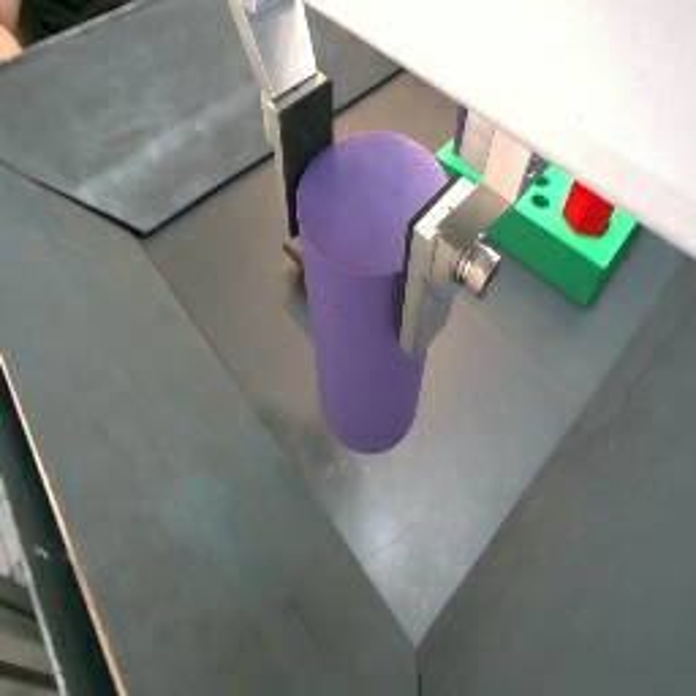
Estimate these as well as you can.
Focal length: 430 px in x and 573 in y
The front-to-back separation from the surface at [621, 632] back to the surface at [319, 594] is 6.3cm.
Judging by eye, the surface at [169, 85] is 59.2cm from the camera.
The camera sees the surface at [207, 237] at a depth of 57.5cm.
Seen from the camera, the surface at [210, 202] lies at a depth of 61.1cm.
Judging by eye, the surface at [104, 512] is 25.9cm from the camera.
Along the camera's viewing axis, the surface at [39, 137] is 52.7cm out.
